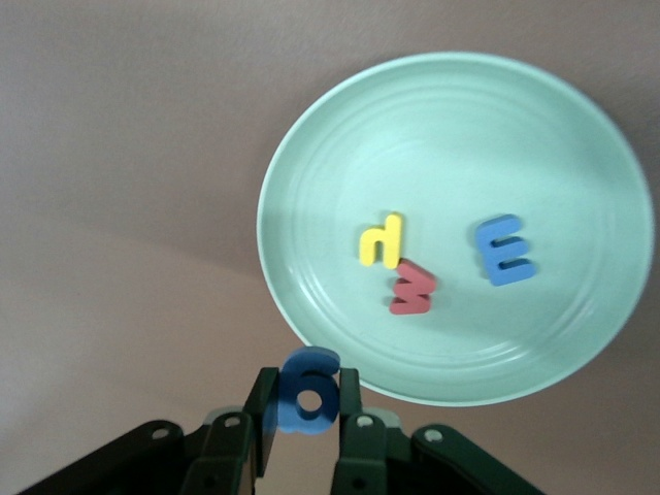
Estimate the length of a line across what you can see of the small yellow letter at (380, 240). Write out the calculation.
True size ~ 2.5 cm
Endpoints: (359, 239), (401, 241)
Size in pixels = sqrt((401 - 359)**2 + (241 - 239)**2) = 42 px
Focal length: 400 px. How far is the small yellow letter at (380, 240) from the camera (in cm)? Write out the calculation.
Depth = focal length * true size / size in pixels = 400 * 2.5 / 42 = 23.8 cm
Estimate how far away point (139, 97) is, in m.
0.252
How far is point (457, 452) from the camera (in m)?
0.102
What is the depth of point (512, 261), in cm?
22.2
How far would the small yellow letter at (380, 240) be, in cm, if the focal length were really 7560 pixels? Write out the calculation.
Depth = focal length * true size / size in pixels = 7560 * 2.5 / 42 = 450.0 cm
